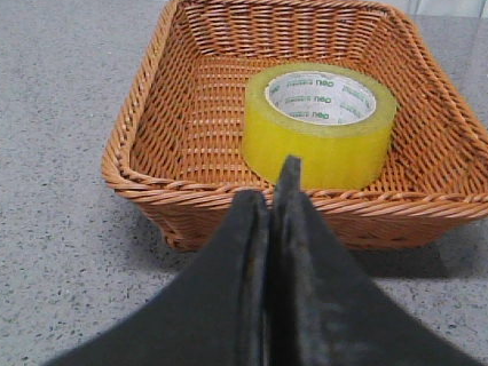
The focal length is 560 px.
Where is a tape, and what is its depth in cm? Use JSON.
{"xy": [328, 114], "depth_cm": 45.5}
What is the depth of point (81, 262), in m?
0.336
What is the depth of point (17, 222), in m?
0.362
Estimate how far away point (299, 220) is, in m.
0.099
